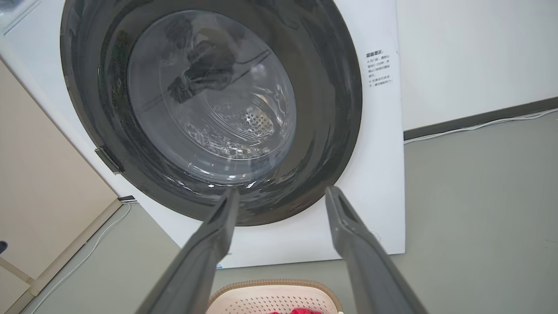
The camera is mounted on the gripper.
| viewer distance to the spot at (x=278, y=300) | 17.0 inches. |
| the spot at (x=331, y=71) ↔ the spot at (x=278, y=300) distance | 16.8 inches. |
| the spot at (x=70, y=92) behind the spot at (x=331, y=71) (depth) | 2.5 inches. |
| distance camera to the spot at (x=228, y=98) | 15.5 inches. |
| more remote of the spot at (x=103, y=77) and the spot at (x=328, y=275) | The spot at (x=328, y=275). |
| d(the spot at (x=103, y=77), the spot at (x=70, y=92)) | 2.6 inches. |
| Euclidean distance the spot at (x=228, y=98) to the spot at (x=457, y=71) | 37.3 inches. |
